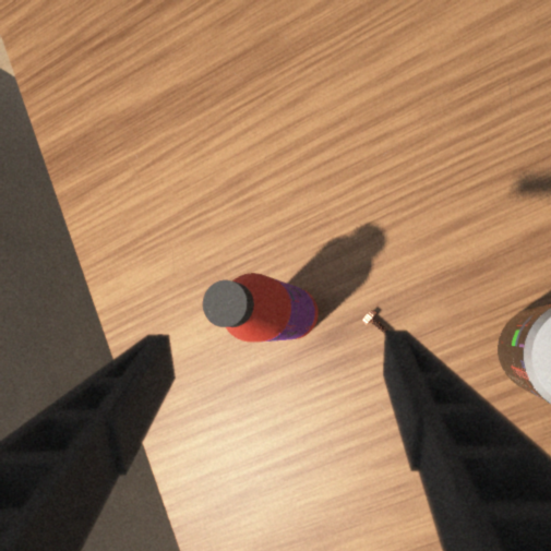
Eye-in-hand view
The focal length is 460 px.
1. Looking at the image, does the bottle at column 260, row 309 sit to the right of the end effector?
No
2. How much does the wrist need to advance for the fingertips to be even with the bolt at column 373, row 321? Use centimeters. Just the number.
26.6
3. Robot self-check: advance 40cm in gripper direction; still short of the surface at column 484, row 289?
No
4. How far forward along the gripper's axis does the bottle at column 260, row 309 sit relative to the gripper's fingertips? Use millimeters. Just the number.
167
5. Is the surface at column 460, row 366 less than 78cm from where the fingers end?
Yes
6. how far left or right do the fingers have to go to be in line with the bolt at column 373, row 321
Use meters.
right by 0.069
